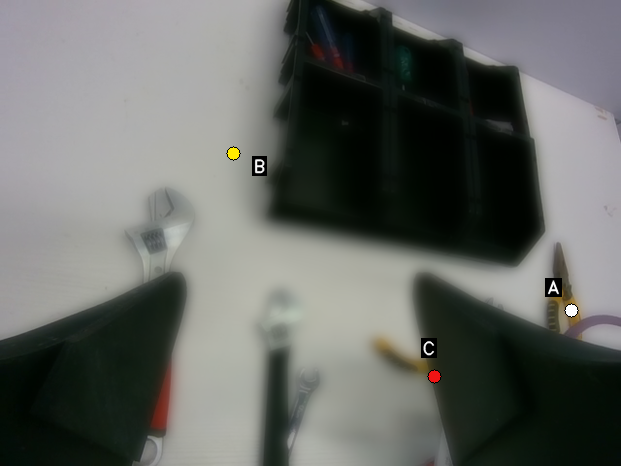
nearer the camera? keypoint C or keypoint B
keypoint C
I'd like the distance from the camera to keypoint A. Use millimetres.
approximately 568 millimetres
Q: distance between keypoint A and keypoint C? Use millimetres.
approximately 568 millimetres
